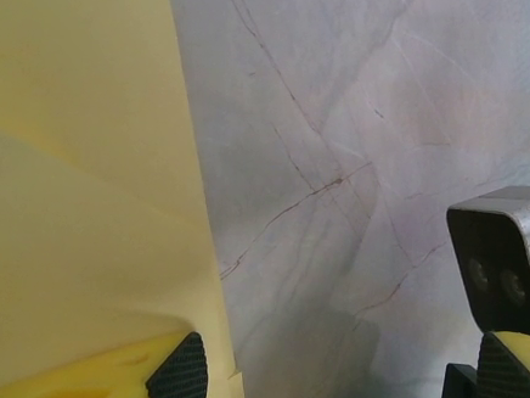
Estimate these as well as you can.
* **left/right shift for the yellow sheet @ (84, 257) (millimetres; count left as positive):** +42
